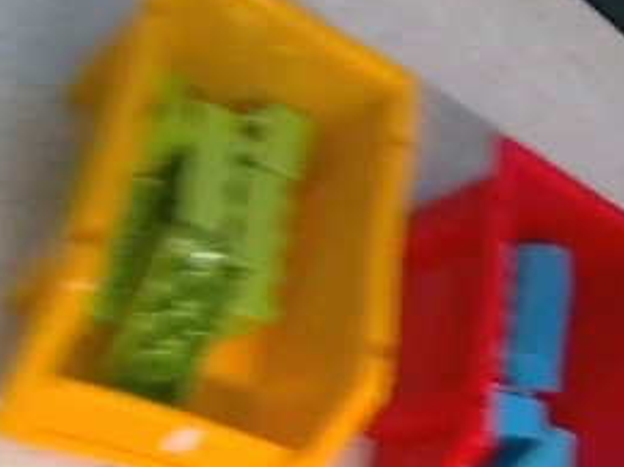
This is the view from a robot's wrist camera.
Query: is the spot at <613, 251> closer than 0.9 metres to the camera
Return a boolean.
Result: true
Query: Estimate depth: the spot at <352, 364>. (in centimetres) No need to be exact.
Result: 34 centimetres
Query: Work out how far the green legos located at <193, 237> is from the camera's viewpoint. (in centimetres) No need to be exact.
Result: 35 centimetres
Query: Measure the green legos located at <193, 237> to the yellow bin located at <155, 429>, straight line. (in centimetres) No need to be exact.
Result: 7 centimetres
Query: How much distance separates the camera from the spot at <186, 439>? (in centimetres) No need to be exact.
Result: 32 centimetres
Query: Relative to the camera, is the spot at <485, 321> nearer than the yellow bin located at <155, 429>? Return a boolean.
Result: false
